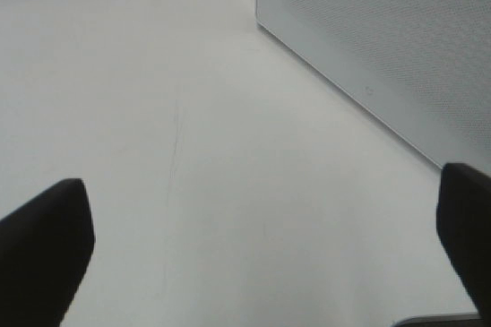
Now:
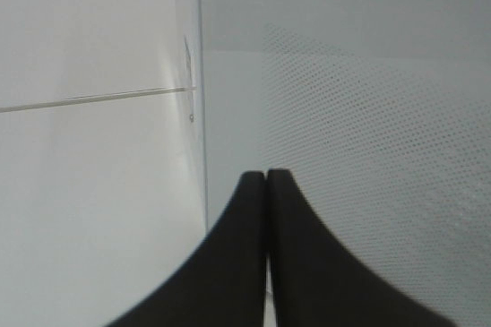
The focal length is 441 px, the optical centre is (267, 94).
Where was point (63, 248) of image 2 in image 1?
[170, 13]
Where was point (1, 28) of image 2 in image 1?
out of view
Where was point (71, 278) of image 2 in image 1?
[175, 28]
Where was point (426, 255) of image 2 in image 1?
[363, 7]
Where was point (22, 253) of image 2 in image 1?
[147, 12]
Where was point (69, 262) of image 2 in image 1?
[173, 21]
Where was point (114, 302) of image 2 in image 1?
[199, 42]
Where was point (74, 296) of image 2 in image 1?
[177, 36]
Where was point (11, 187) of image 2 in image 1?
out of view
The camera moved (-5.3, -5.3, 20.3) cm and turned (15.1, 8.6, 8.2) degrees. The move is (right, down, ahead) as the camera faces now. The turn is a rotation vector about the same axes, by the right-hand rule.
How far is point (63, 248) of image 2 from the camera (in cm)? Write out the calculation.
Match in image 1: (170, 13)
Lens distortion: small
With the camera's turn undone = (170, 13) rotated by (-15.1, -8.6, -8.2) degrees = (96, 149)
Disparity in y = 149 - 248 = -99 px
Pixels from centre = 149 - 94 = 55 px
Depth = (focal length * move down - pixels from centre * move ahead) / disparity = (441 * (-5.3) - 55 * 20.3) / (-99) = (-2337.3 - 1116.5) / (-99) = -3453.8 / (-99) = 34.9 cm
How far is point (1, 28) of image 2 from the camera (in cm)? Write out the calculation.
Match in image 1: out of view, so can't triangulate
Estimated depth ~ 68.9 cm
